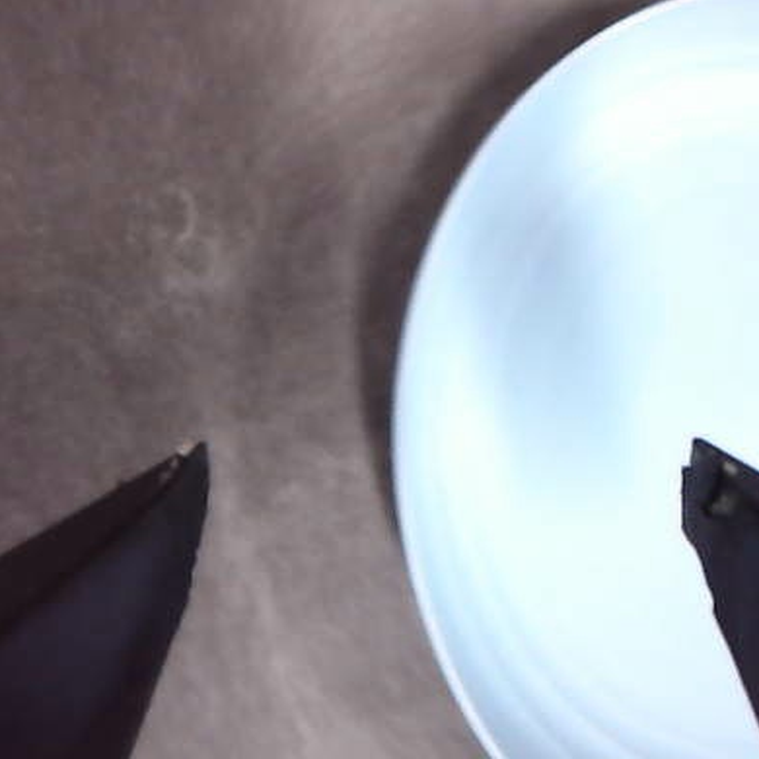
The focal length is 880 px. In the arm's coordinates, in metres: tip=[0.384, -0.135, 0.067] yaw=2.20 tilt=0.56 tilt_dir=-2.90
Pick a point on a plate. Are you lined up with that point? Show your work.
Plate: pixel (758, 228)
Spot straight below the gripper: (390, 462)
Error right in the picture ≈ 0.091 m
Error up in the picture ≈ 0.055 m
Picture right, in the arm's axes = (cos(yaw), sin(yaw)) = (cos(2.20), sin(2.20)) = (-0.589, 0.808)
Picture up, in the arm's axes = (-sin(yaw), cos(yaw)) = (-0.808, -0.589)
Move = error right × picture right + error up × picture up = 0.091 × (-0.589, 0.808) + 0.055 × (-0.808, -0.589) = (-0.098, 0.041) m
New position = tip + move = (0.384, -0.135) + (-0.098, 0.041) = (0.286, -0.094) m
Length of the move = √((-0.098)² + 0.041²) = 0.106 m
Lined up (within 0.02 m)? 0.106 ≥ 0.02, so no
